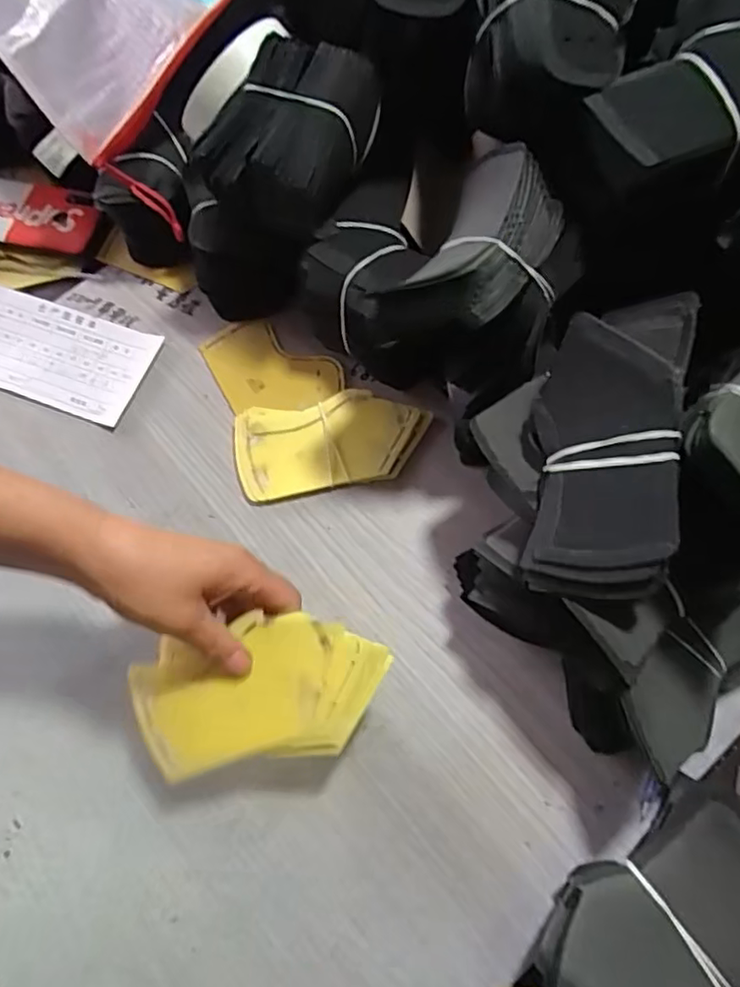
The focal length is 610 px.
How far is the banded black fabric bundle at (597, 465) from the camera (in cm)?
33.9
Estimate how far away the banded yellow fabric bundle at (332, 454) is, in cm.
49.3
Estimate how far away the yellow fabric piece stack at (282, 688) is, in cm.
38.3
